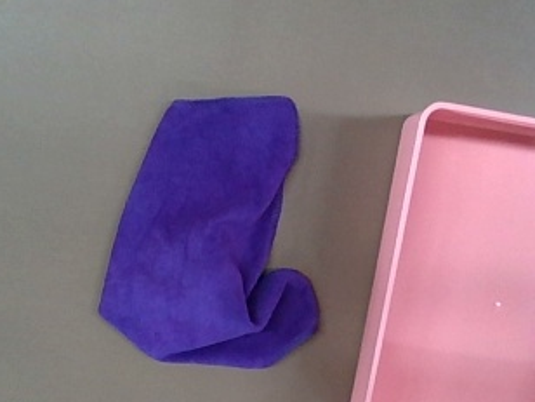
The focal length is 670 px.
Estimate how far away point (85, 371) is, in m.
0.601
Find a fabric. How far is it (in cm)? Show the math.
Location: (190, 289)
Opposite edges: (194, 102), (212, 362)
Size in the image = √((212 - 194)² + (362 - 102)²) = 261 px
Physical size ≈ 22.1 cm
Distance = focal length × physical size / size in the image = 670 × 22.1 / 261 = 56.7 cm
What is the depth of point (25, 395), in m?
0.605
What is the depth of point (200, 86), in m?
0.541
